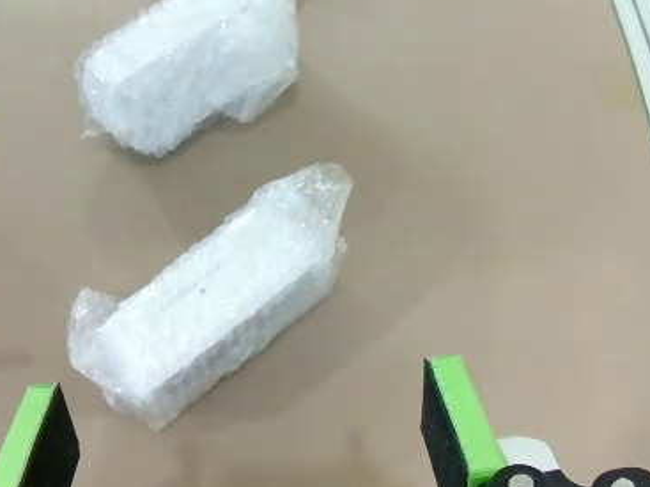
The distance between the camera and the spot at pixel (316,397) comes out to 0.400 m.
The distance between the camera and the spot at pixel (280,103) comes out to 0.471 m.
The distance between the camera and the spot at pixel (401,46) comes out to 0.484 m.
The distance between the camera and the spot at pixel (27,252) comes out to 0.440 m.
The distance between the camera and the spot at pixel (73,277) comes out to 0.432 m.
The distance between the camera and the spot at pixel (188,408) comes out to 0.400 m.
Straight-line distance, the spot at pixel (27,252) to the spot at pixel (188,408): 0.170 m.
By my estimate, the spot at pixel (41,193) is 0.455 m from the camera.
